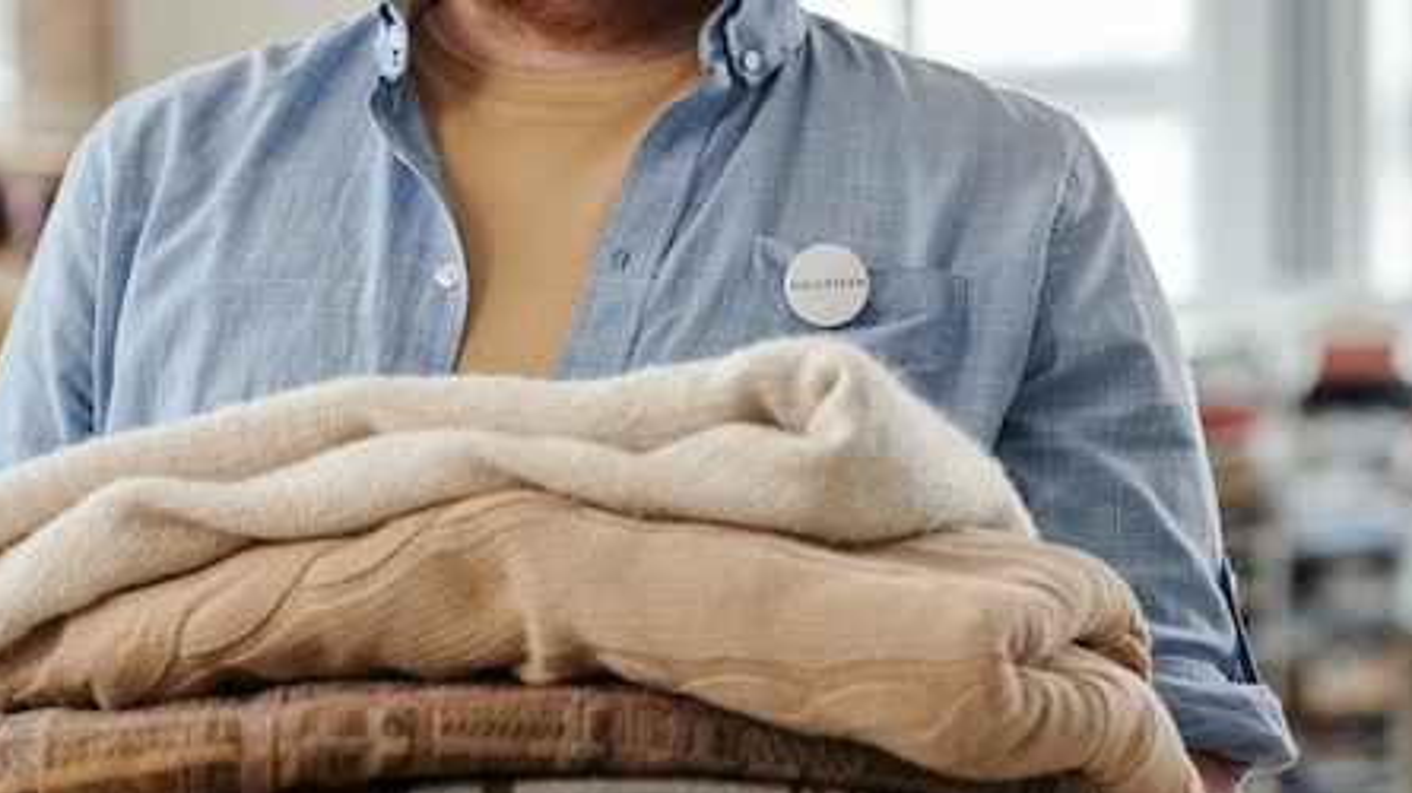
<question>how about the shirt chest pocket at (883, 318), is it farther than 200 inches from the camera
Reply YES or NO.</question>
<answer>NO</answer>
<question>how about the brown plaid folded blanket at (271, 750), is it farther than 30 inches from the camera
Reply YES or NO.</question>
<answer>YES</answer>
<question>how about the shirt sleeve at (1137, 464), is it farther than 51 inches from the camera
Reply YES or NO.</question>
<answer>YES</answer>
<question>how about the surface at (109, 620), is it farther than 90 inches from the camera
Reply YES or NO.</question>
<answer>NO</answer>
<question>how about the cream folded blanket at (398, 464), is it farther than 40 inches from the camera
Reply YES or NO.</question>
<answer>YES</answer>
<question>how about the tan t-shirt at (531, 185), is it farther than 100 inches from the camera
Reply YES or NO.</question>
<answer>NO</answer>
